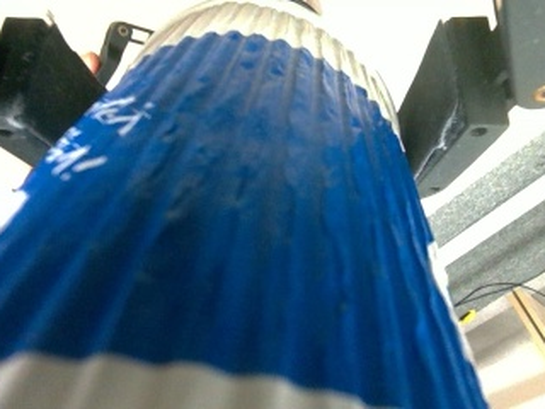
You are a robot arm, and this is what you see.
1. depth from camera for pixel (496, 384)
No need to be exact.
5 feet.
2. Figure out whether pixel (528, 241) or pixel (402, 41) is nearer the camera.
Pixel (402, 41).
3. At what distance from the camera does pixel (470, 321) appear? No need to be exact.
5 feet.
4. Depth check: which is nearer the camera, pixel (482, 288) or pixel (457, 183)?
Pixel (457, 183).
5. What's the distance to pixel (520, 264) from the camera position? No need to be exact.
5 feet.
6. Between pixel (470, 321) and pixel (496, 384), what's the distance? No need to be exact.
1 foot.
